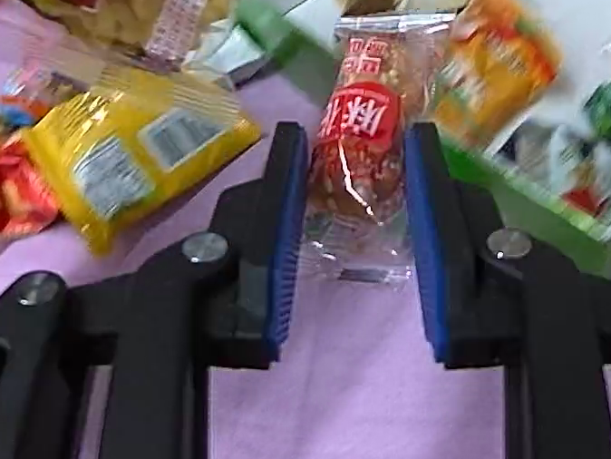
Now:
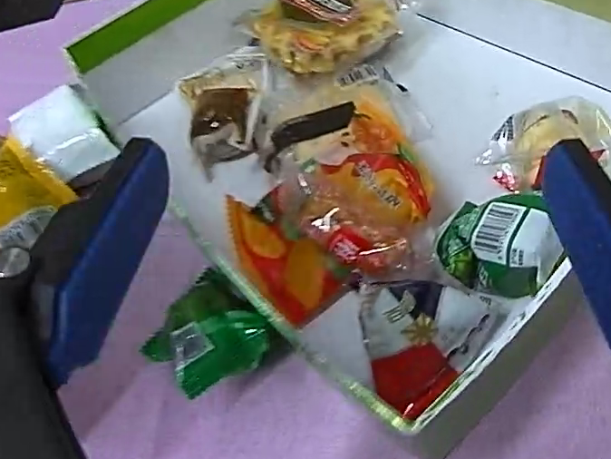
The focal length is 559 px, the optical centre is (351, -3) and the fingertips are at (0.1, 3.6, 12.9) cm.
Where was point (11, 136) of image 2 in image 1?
[146, 46]
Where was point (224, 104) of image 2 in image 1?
[373, 5]
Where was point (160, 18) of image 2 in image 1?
out of view
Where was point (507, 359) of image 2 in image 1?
out of view
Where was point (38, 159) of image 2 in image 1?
[181, 62]
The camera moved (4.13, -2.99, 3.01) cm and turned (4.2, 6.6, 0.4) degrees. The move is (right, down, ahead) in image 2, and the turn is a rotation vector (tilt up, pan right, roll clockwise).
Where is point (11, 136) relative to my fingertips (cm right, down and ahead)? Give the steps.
Same point in image 1: (146, 46)
Lens distortion: too large to triangulate
Depth ≈ 27.2 cm
Right of the camera ≈ -19.6 cm
Down from the camera ≈ 8.0 cm
From the fingertips = (right, down, depth) - fingertips = (-19.6, 8.0, 27.2) - (0.1, 3.6, 12.9) = (-19.7, 4.4, 14.3) cm
Would closing now pinch that exact spot? no
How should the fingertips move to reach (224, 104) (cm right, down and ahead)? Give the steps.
Same point in image 1: (373, 5)
Lens distortion: small
With the camera's turn undone = (373, 5) rotated by (-4.2, -6.6, -0.4) degrees = (309, 46)
Shift in x = 309 - 224 = 85 px
Pixels from centre = 309 - 351 = -42 px
Depth = (focal length * move right - pixels from centre * move ahead) / shift = (559 * 4.13 - (-42) * 3.01) / 85 = (2308.67 - (-126.42)) / 85 = 2435.09 / 85 = 28.6 cm
Right of the camera ≈ -6.7 cm
Down from the camera ≈ 5.7 cm
From the fingertips = (right, down, depth) - fingertips = (-6.7, 5.7, 28.6) - (0.1, 3.6, 12.9) = (-6.8, 2.1, 15.7) cm
Would closing now pinch that exact spot? no
